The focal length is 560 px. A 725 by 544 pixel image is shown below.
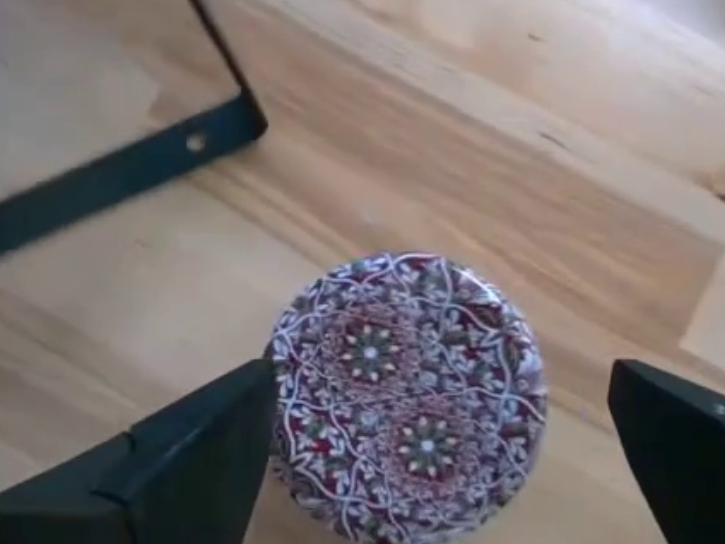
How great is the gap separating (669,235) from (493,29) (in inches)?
3.22

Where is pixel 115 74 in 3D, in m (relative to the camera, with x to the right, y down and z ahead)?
(-0.075, -0.060, 0.176)

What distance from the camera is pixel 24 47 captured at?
17.9 centimetres

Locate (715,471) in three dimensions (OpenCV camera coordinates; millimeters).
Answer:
(49, 28, 73)

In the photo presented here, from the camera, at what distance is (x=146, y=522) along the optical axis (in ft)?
0.203

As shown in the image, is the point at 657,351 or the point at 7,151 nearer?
the point at 657,351

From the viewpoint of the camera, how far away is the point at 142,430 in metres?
0.076

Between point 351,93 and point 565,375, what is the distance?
0.104m

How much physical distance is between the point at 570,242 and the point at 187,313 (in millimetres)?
112

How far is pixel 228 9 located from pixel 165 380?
11.4cm

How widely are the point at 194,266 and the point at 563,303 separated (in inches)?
4.21

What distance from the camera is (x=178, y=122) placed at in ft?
0.562

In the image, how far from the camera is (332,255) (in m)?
0.161

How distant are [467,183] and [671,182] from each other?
0.060 metres

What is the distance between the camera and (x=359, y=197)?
164mm

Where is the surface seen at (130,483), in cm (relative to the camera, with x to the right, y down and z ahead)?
(-2.5, 2.3, 6.1)

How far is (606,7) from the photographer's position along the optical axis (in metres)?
0.168

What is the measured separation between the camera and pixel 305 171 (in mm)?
167

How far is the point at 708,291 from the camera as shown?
15.3 cm
